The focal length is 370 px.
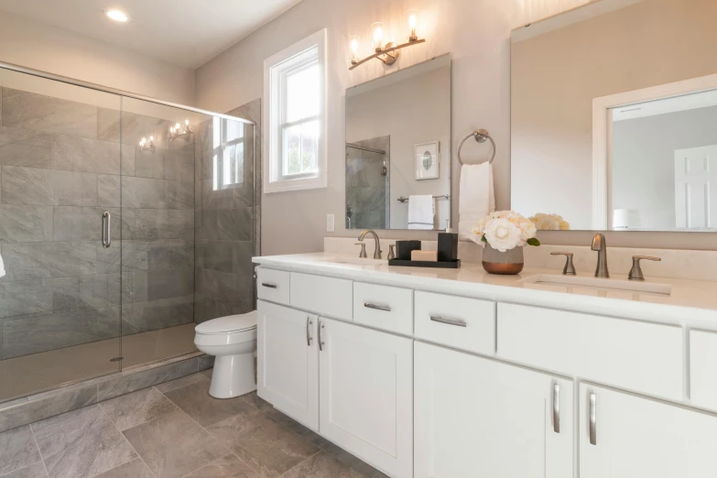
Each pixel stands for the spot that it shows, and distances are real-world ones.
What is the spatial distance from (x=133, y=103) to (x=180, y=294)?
60.9 inches

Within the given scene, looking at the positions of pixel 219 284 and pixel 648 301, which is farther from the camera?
pixel 219 284

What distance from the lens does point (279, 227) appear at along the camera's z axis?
2.85 m

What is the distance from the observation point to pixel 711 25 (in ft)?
3.98

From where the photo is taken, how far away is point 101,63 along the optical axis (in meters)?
3.18

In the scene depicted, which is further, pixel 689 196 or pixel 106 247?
pixel 106 247

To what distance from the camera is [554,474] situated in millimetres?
997

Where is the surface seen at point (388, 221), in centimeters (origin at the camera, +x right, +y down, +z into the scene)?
(17, -10, 209)

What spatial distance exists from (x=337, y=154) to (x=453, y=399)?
168 cm

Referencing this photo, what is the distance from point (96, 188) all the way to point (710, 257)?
3604 mm

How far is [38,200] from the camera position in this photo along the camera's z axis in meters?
2.68

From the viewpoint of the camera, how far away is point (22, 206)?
261 centimetres

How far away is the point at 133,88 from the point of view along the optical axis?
337 centimetres

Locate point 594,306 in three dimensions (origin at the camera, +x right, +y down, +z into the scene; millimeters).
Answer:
(605, 172, 938)

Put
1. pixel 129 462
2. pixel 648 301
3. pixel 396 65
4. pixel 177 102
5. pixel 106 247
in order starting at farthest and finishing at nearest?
pixel 177 102 > pixel 106 247 > pixel 396 65 > pixel 129 462 > pixel 648 301

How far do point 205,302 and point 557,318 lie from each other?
2855 mm

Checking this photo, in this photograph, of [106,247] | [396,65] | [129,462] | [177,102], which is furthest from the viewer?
[177,102]

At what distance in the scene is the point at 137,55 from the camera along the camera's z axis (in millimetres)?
3375

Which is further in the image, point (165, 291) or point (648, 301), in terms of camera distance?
point (165, 291)

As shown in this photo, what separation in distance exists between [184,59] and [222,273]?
2.13 metres

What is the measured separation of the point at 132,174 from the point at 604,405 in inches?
126

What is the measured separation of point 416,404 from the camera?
129cm

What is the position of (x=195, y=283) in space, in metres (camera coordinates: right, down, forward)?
(-1.40, 0.38, 3.14)
